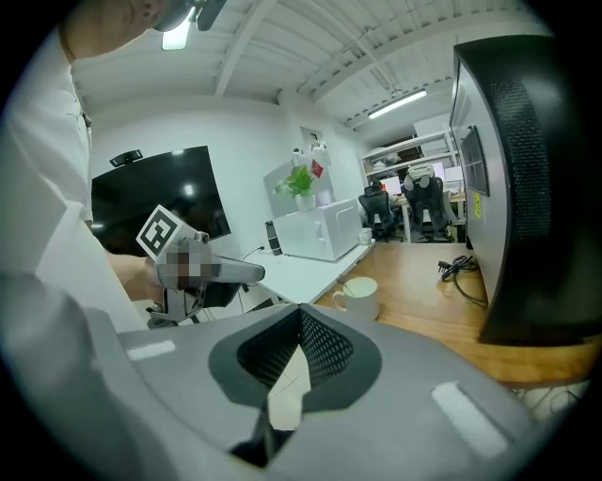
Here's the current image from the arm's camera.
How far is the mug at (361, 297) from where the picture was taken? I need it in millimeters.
286 mm.

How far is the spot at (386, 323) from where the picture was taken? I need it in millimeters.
284 mm.

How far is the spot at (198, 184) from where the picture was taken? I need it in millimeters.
841 mm.

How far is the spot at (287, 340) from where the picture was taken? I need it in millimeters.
87 mm.

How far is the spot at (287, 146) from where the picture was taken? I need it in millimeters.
1735 mm.

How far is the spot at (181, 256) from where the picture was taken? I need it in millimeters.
158 mm.

